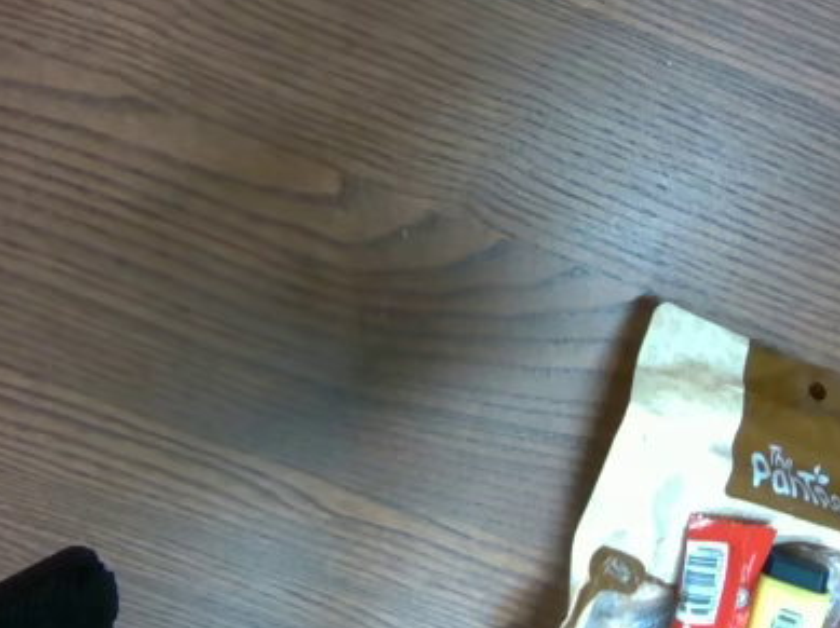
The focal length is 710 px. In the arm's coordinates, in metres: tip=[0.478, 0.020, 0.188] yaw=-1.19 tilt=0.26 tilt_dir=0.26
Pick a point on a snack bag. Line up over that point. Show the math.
Snack bag: pixel (761, 439)
Going straight down, the gripper lands at: (451, 331)
Error right in the picture ≈ 0.116 m
Error up in the picture ≈ -0.035 m
Picture right, in the arm's axes = (cos(yaw), sin(yaw)) = (cos(-1.19), sin(-1.19)) = (0.372, -0.928)
Picture up, in the arm's axes = (-sin(yaw), cos(yaw)) = (0.928, 0.372)
Move = error right · picture right + error up · picture up = 0.116 · (0.372, -0.928) + (-0.035) · (0.928, 0.372) = (0.011, -0.121) m
New position = tip + move = (0.478, 0.020) + (0.011, -0.121) = (0.489, -0.101) m
Length of the move = √(0.011² + (-0.121)²) = 0.121 m
Lined up before moving (within 0.02 m)? 0.121 ≥ 0.02, so no
